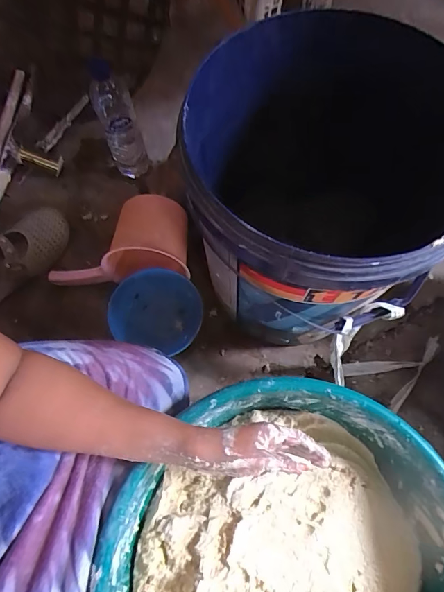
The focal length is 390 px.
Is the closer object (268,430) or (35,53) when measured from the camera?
(268,430)

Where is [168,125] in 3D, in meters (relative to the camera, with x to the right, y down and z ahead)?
(-0.122, -0.394, 0.908)

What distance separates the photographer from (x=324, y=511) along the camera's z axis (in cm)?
51.7

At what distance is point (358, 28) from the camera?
0.425 m

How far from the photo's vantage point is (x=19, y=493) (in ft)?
1.386

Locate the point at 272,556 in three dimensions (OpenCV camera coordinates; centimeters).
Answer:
(6.3, 32.5, 49.2)

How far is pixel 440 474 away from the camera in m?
0.464

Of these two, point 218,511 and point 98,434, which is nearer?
point 98,434

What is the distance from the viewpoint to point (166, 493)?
1.734ft

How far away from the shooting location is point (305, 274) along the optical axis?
342 mm

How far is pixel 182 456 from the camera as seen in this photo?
41.3cm

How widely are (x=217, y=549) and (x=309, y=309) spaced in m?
0.318

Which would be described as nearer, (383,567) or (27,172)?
(383,567)

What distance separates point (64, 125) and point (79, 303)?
41.1cm

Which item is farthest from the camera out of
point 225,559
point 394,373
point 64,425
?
point 394,373

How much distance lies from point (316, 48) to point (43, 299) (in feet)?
1.943

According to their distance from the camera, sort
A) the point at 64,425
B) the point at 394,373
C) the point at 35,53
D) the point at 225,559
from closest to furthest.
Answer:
the point at 64,425 < the point at 225,559 < the point at 394,373 < the point at 35,53

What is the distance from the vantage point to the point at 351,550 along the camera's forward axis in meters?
0.506

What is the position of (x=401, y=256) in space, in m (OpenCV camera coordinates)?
(0.147, -0.032, 0.324)

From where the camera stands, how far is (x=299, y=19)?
16.92 inches

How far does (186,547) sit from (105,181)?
678mm

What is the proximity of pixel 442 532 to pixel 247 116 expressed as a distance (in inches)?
23.05

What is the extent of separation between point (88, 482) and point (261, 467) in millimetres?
202
